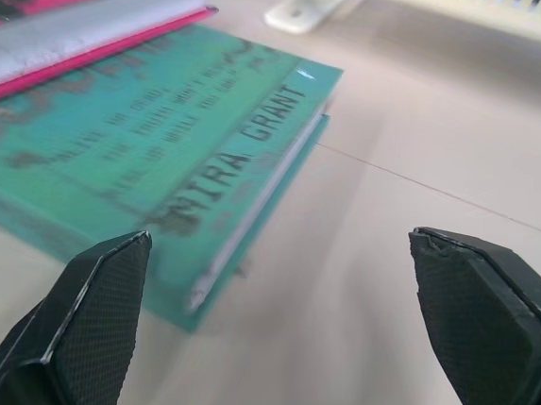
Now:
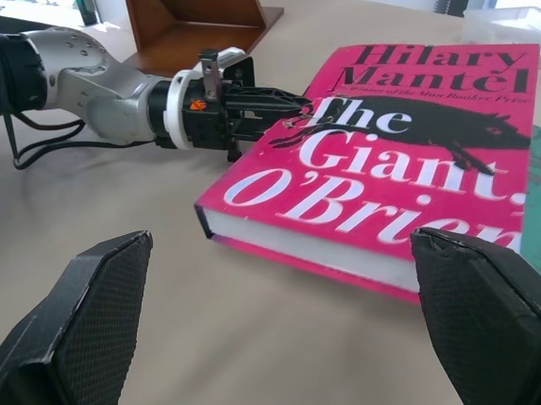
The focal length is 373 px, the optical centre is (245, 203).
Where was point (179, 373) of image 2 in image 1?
out of view
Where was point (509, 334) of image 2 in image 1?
on the gripper
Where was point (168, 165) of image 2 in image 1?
out of view
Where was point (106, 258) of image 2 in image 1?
on the gripper
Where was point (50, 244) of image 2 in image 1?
out of view
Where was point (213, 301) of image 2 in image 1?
out of view
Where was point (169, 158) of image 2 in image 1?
out of view
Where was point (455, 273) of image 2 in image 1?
on the gripper
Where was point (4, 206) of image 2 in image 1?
out of view
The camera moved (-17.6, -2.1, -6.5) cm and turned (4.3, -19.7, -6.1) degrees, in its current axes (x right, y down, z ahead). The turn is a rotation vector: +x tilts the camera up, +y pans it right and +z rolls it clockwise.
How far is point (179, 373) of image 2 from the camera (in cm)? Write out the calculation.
Match in image 1: out of view, so can't triangulate
Estimated depth: about 20.2 cm
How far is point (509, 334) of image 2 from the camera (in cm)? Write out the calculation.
Match in image 1: it moves with the camera, so can't triangulate
Estimated depth: about 6.2 cm
